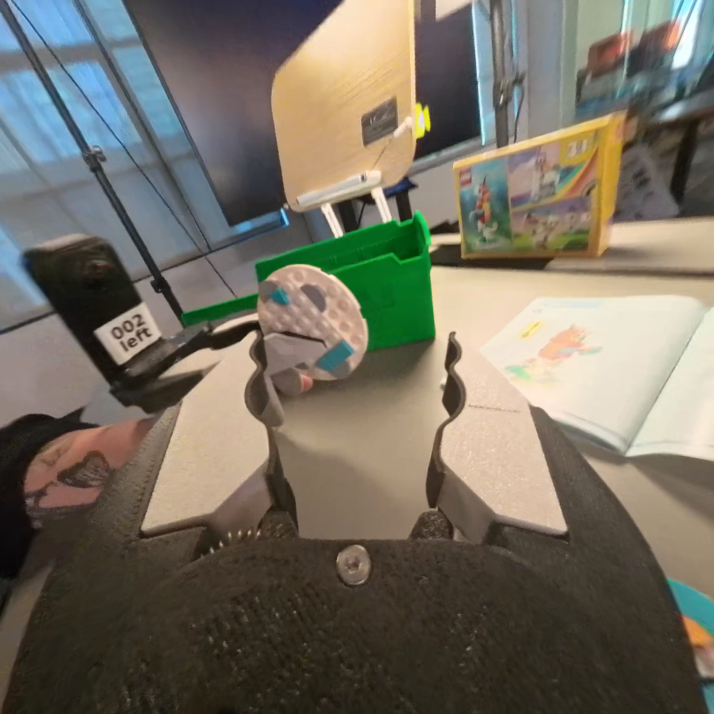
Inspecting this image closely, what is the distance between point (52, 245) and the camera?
0.559ft

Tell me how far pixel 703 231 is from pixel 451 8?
1.739 ft

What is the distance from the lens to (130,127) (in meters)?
2.123

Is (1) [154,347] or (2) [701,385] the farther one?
(1) [154,347]

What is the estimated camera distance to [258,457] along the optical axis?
7.3 centimetres

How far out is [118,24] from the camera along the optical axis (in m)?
1.960

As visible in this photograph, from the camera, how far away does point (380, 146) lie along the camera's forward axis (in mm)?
445

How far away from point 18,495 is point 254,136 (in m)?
1.510

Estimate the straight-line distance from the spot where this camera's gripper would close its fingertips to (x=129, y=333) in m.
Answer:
0.170

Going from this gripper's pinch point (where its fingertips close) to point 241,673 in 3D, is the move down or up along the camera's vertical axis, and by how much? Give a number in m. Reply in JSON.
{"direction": "down", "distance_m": 0.055}

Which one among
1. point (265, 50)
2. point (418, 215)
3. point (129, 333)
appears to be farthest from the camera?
point (265, 50)

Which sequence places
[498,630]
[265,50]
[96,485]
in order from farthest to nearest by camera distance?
[265,50] > [96,485] > [498,630]

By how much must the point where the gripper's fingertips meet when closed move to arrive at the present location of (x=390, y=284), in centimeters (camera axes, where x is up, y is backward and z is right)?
(5.8, -14.3, 3.3)

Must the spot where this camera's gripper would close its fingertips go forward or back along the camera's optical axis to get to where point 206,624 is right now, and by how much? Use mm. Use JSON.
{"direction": "back", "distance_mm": 110}

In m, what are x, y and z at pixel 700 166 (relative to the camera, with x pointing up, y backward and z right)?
(1.697, -2.667, 3.061)

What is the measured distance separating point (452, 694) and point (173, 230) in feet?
9.805

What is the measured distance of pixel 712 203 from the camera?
79.07 inches

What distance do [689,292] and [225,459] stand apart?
388mm

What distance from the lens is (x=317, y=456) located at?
0.769 ft

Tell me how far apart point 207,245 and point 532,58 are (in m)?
4.523

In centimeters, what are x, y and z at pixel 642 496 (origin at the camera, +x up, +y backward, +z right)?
(-6.8, -14.7, 14.1)

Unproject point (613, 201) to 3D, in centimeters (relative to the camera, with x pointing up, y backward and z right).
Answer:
(18.9, -36.4, 31.1)

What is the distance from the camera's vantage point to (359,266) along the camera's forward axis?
287mm

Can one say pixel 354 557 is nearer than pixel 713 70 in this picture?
Yes

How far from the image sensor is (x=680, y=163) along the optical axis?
167.9 cm

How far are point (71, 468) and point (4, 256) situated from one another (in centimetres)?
283.4

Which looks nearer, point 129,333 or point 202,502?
point 202,502
